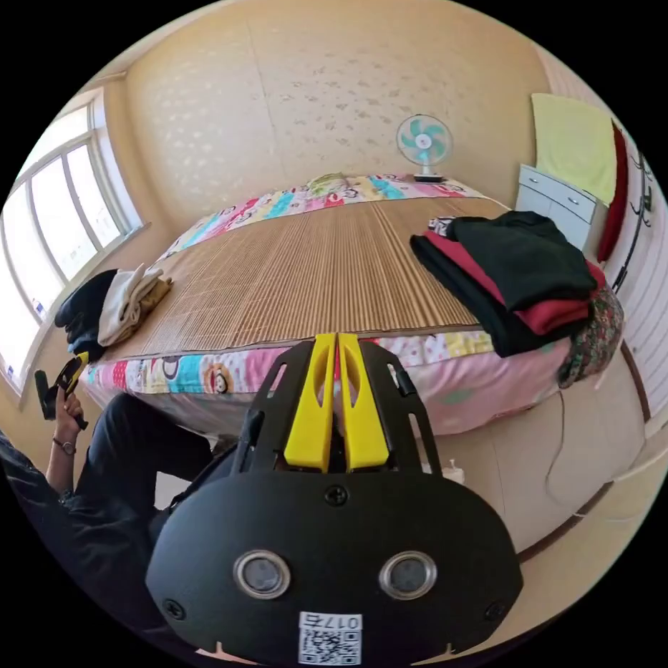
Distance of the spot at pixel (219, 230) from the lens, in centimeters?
Looks like 109.9 cm.
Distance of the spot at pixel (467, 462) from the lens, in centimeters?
Looks like 66.8 cm.
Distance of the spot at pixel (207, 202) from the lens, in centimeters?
Looks like 148.9 cm.
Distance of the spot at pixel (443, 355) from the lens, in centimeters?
Looks like 29.5 cm.
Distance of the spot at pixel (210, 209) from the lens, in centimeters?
Looks like 154.9 cm.
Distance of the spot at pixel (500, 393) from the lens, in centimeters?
Looks like 32.7 cm.
